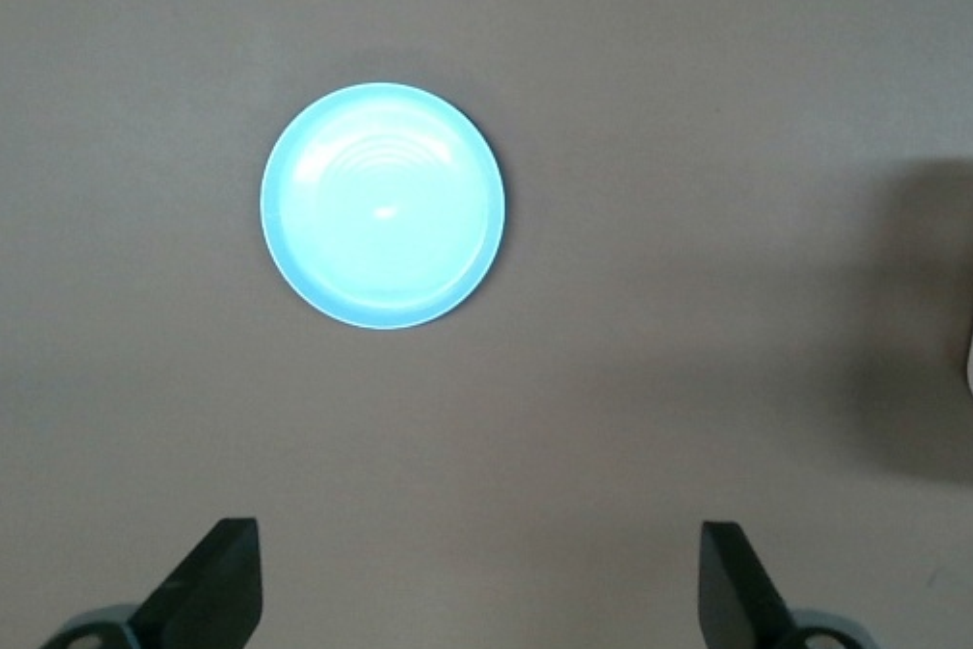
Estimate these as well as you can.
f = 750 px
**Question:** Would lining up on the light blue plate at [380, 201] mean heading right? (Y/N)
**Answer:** N.

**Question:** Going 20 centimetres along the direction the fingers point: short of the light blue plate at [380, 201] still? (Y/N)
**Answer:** Y.

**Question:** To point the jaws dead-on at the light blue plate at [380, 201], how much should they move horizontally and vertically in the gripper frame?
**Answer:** Left 10.2 centimetres and up 8.8 centimetres.

